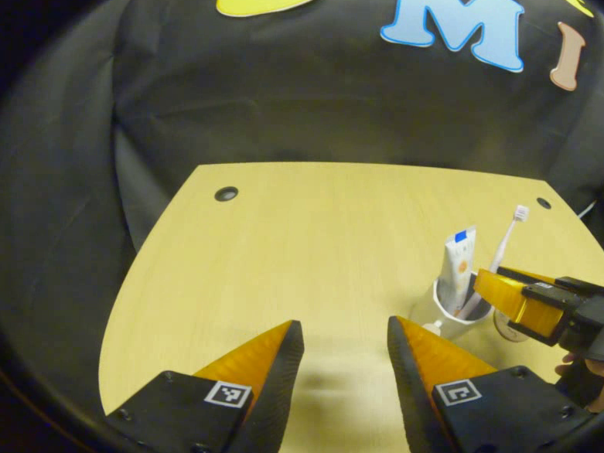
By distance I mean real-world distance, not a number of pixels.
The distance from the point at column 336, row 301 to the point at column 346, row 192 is 13 inches.
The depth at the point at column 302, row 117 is 23 inches.
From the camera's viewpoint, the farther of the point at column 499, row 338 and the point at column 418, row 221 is the point at column 418, row 221.
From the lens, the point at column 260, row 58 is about 19 inches away.
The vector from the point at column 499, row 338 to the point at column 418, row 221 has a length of 13 inches.
